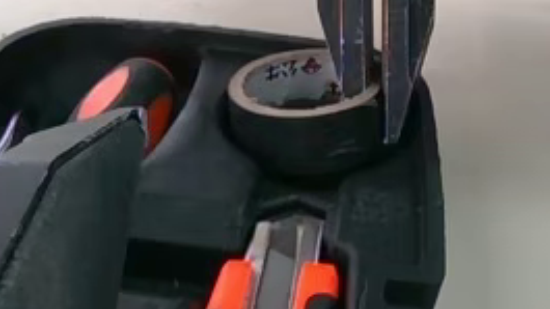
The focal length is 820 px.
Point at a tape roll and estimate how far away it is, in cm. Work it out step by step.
Position in the image: (293, 123)
Edge pixels: (229, 114), (380, 114)
Span in pixels = 380 - 229 = 151 px
Actual span: about 4.3 cm
Depth = focal length * actual span / span in pixels = 820 * 4.3 / 151 = 23.4 cm
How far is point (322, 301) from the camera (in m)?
0.184
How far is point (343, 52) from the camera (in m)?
0.238
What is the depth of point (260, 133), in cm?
22.6
